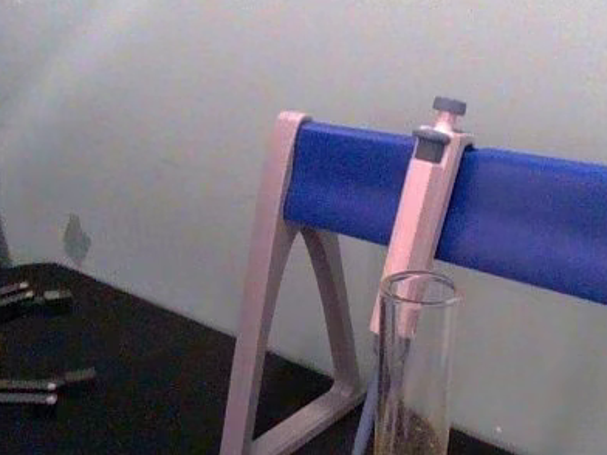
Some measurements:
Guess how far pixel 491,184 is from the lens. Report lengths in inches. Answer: 13.0 inches.
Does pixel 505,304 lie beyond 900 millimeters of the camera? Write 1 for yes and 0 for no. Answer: 0
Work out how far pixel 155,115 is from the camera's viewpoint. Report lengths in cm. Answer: Estimated at 70.5 centimeters.
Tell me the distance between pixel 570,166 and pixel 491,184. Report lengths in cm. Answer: 4.3 centimeters or so.
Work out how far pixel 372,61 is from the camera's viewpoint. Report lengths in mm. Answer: Depth: 504 millimeters.
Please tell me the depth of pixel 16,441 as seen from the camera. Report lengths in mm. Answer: 520 millimeters from the camera.
